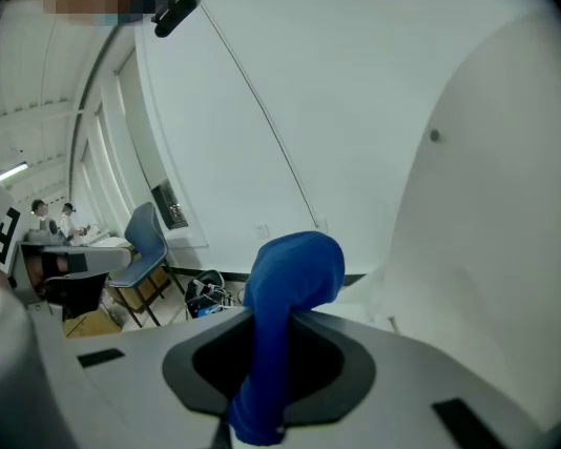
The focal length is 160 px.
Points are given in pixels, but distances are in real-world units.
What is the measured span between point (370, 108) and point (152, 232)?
1.452 meters

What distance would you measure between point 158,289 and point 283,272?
1.636 meters

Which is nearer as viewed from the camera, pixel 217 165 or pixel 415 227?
pixel 415 227

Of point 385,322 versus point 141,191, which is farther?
point 141,191

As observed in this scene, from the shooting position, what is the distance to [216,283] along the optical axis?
3.656ft

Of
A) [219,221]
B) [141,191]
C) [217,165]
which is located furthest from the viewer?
[141,191]

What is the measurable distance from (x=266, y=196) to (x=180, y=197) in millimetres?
682

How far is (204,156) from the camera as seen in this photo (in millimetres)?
860

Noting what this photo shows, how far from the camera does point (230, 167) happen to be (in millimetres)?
845

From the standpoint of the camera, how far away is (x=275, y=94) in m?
0.615

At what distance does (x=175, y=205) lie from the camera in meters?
1.623

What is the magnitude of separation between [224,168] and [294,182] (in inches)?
16.53

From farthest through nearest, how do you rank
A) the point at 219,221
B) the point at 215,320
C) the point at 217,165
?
the point at 219,221, the point at 217,165, the point at 215,320

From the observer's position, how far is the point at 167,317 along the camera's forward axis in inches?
36.75

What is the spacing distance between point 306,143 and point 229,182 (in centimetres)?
48.1

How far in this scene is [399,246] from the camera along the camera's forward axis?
25.5 centimetres

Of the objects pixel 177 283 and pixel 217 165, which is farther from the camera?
pixel 177 283

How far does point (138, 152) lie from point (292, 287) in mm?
2110

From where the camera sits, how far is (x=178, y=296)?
115.3cm

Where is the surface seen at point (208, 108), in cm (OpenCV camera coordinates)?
(-39.2, -65.5, 72.9)

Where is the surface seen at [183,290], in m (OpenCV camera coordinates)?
(-0.768, 0.527, 1.070)

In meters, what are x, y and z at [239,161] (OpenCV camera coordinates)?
(-0.222, -0.345, 0.813)

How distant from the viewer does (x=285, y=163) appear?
745mm
